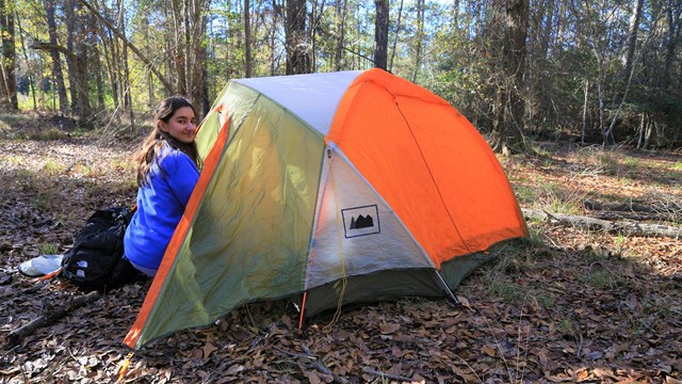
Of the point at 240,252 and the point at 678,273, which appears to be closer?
the point at 240,252

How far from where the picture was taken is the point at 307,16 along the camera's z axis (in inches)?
418

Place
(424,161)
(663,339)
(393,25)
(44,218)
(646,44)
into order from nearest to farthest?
(663,339)
(424,161)
(44,218)
(646,44)
(393,25)

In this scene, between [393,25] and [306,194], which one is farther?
[393,25]

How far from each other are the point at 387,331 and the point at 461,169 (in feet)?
6.15

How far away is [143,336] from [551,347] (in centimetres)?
273

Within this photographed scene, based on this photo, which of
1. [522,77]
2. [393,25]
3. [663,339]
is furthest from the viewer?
[393,25]

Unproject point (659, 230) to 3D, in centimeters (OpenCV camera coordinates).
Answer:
(365, 45, 470)

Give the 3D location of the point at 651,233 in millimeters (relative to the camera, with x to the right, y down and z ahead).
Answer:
(3574, 472, 4703)

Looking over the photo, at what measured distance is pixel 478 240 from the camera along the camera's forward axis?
394 centimetres

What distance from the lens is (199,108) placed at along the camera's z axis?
870 cm

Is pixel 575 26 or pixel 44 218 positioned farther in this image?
pixel 575 26

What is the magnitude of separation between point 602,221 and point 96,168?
8.37 metres

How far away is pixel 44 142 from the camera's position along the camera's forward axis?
1152 cm

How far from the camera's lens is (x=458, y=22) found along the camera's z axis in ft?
35.0

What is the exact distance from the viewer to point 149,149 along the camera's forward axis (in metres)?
3.09

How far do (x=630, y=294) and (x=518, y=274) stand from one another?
0.87 meters

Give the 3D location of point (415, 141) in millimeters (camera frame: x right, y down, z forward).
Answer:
(674, -460, 3719)

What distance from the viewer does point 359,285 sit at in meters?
3.19

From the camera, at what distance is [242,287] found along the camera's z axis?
9.82 feet

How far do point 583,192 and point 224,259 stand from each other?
6207 mm

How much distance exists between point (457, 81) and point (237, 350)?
964 centimetres

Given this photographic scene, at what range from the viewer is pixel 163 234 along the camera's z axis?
10.2 ft
